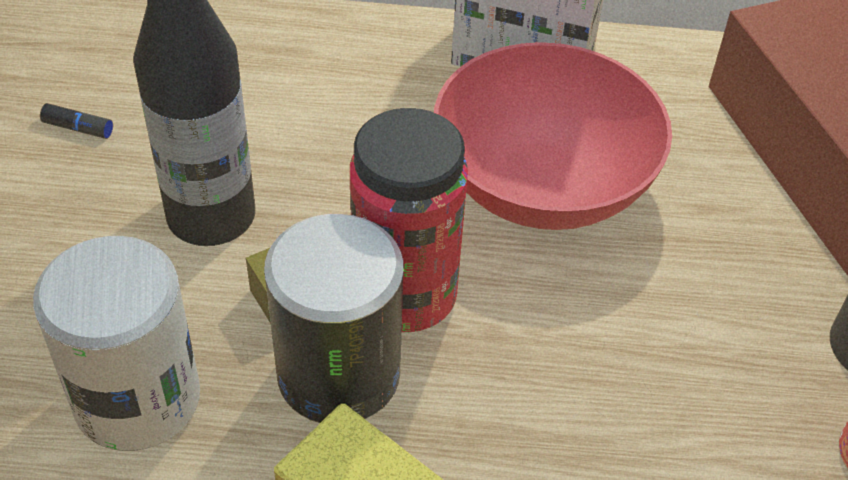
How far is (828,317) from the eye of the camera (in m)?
0.75

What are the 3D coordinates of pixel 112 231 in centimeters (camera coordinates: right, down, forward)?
(-20.5, -0.6, 77.8)

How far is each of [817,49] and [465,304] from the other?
0.30 meters

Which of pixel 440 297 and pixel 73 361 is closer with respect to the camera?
pixel 73 361

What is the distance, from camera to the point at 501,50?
819mm

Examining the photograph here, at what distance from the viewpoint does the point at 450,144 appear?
2.125ft

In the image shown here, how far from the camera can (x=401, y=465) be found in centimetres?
63.3

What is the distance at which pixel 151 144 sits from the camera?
0.72 metres

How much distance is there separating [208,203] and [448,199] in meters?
0.18

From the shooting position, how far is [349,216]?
648 mm

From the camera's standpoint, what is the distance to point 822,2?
2.753 feet

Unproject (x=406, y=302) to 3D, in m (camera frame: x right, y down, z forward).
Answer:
(-0.010, 0.037, 0.703)

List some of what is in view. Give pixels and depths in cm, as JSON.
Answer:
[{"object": "bowl", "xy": [556, 133], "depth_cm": 84.1}]

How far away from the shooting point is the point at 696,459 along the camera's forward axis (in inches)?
26.87

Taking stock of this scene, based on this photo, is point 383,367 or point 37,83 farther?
point 37,83

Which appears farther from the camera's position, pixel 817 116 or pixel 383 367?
pixel 817 116

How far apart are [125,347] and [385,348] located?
140 mm

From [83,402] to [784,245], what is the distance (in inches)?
18.06
